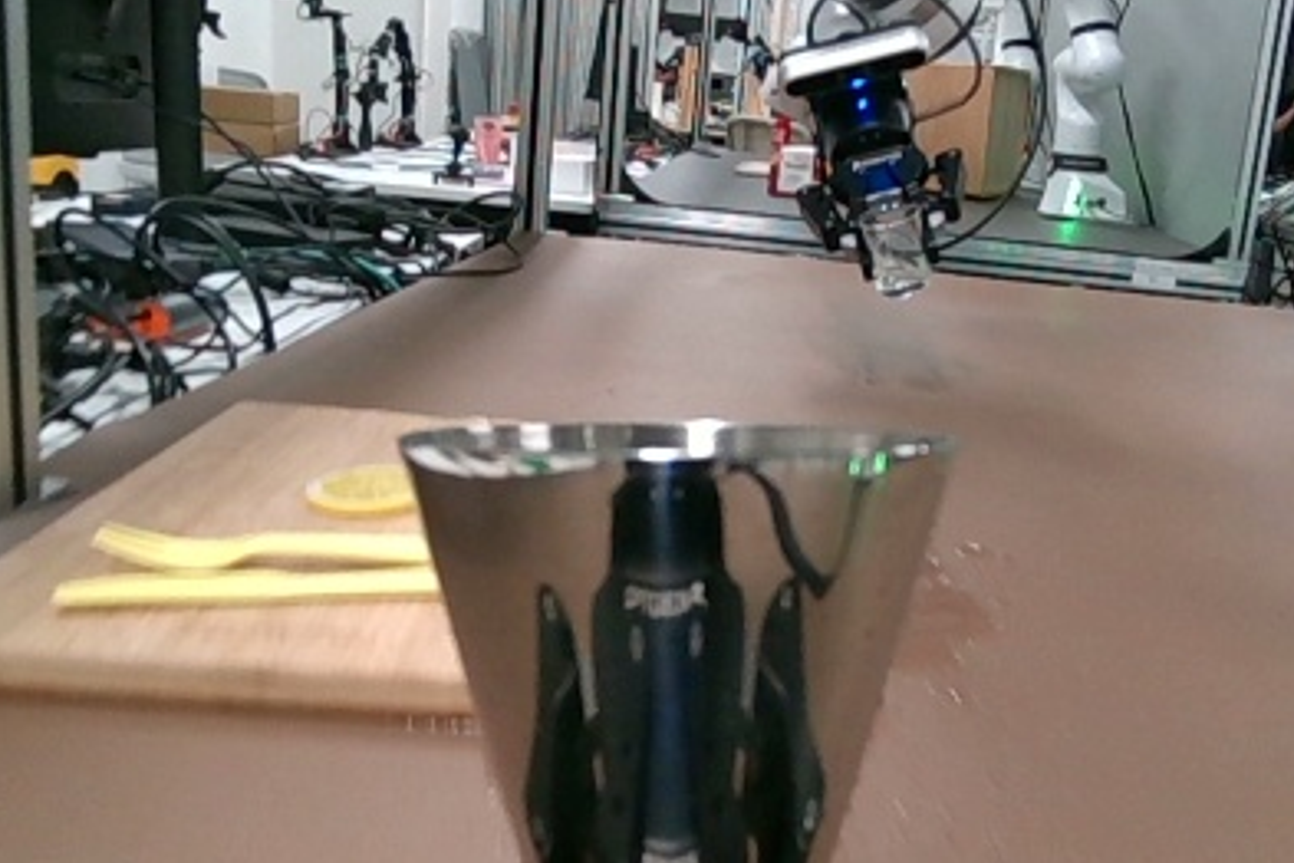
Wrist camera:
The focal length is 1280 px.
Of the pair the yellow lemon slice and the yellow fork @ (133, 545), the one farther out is the yellow lemon slice.
